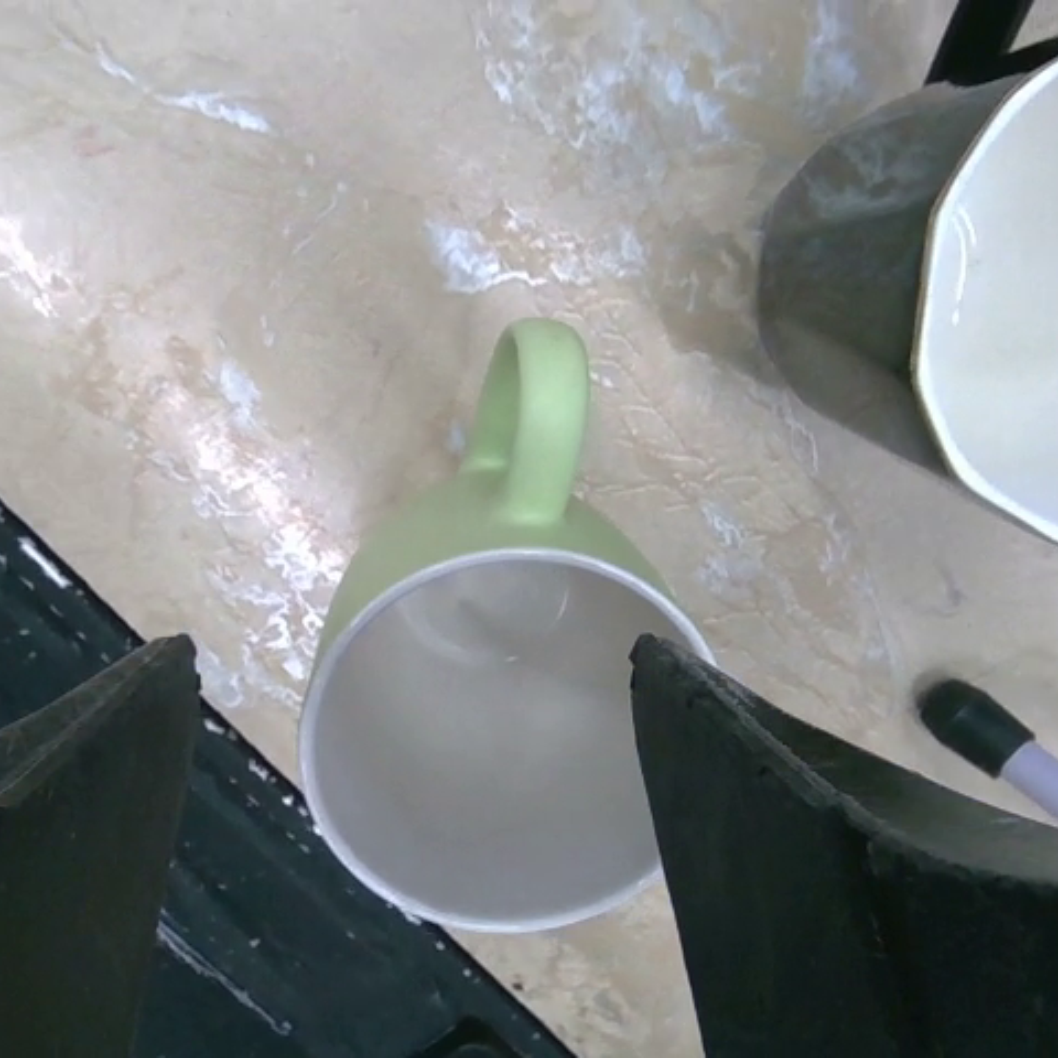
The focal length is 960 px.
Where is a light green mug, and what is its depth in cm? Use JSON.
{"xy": [470, 772], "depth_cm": 22.6}
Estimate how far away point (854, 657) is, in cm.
28.4
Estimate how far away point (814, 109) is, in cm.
23.9
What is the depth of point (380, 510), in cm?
27.0
